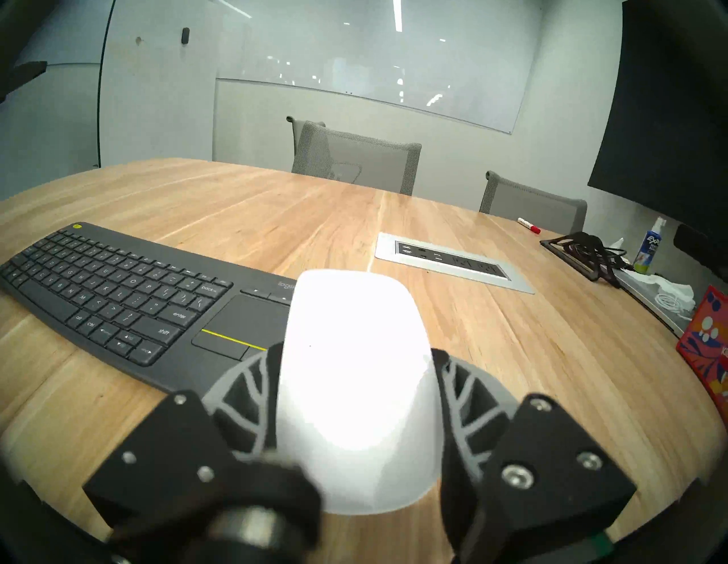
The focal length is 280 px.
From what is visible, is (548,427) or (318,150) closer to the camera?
(548,427)

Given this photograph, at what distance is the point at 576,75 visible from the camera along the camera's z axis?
1369 millimetres

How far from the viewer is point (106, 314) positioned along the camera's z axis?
17.2 centimetres

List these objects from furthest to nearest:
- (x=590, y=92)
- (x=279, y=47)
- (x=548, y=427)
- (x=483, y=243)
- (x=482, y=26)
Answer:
(x=279, y=47) → (x=482, y=26) → (x=590, y=92) → (x=483, y=243) → (x=548, y=427)

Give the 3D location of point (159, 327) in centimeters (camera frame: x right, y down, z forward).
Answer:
(-13.7, 3.6, 17.4)

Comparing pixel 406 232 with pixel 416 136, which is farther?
pixel 416 136

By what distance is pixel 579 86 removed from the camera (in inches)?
52.94

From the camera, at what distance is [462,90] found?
219.0cm

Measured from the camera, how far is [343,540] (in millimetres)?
104

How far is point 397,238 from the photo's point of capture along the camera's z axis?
0.492m

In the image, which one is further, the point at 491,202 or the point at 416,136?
the point at 416,136

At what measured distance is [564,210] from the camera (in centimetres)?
98.8

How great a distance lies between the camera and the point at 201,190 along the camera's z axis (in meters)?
0.542

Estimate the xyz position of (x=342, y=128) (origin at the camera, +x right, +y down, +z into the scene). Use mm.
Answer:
(-153, -1343, 2449)

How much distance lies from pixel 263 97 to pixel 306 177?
2.160m

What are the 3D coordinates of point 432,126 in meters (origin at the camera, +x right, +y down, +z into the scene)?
(0.647, -1.319, 2.346)

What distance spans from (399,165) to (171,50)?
201.7cm

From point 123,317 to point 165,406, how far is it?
157 millimetres

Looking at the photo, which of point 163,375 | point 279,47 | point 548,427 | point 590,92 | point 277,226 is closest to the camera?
point 548,427

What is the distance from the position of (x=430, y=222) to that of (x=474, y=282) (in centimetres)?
30.4

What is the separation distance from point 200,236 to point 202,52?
2565 mm

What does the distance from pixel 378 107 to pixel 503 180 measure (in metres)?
1.801

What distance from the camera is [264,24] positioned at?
211.7 centimetres
